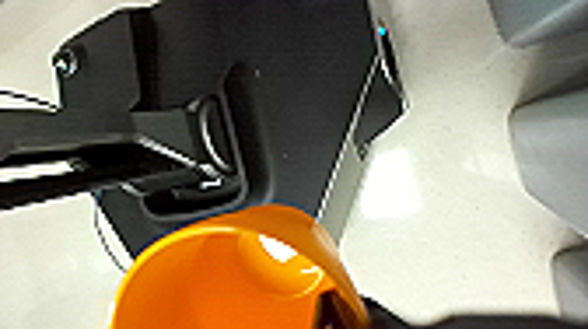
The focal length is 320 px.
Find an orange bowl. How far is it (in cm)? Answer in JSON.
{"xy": [236, 274], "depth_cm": 18.0}
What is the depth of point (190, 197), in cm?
57.0
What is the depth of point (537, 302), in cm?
66.4
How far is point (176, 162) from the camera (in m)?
0.404
